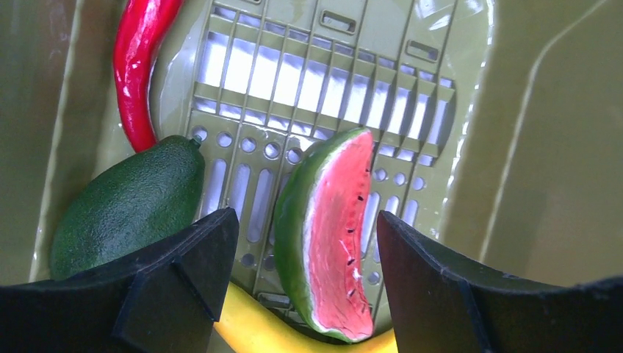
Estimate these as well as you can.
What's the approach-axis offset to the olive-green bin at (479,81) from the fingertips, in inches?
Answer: 5.0 in
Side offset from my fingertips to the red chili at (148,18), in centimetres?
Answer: Left by 8.4 cm
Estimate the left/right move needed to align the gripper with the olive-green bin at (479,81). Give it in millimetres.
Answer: Right by 125 mm
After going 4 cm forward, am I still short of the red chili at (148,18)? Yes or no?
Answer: Yes
